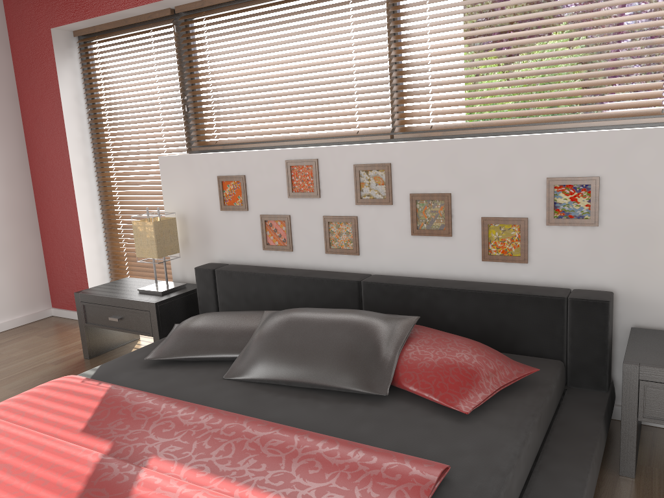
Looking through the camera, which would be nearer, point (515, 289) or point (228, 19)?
point (515, 289)

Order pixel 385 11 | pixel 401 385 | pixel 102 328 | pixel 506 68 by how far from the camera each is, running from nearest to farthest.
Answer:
1. pixel 401 385
2. pixel 506 68
3. pixel 385 11
4. pixel 102 328

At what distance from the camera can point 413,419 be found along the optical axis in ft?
6.23

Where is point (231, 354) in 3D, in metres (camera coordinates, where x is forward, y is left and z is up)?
(2.47, 0.43, -0.45)

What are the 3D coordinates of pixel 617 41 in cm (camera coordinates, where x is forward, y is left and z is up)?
(246, -122, 89)

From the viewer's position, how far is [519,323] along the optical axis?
7.81 feet

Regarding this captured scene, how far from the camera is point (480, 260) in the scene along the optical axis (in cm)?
261

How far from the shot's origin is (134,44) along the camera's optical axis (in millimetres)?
3838

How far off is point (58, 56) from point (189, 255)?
5.83 ft

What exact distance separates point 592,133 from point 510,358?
3.11 ft

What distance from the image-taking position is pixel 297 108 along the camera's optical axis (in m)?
3.34

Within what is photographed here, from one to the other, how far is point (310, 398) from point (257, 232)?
1346 millimetres

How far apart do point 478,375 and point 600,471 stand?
23.3 inches

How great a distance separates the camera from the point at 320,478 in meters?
1.55

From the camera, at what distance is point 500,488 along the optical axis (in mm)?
1512

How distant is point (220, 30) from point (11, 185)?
204 centimetres

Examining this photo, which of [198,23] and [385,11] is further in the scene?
[198,23]

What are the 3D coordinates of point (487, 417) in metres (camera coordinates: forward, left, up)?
(1.88, -0.51, -0.55)

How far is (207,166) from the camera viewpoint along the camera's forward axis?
10.9ft

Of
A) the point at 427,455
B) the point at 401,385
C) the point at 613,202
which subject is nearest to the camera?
the point at 427,455

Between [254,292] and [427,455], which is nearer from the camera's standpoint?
[427,455]

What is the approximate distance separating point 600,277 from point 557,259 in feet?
0.59

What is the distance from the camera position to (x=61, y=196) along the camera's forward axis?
4239 millimetres
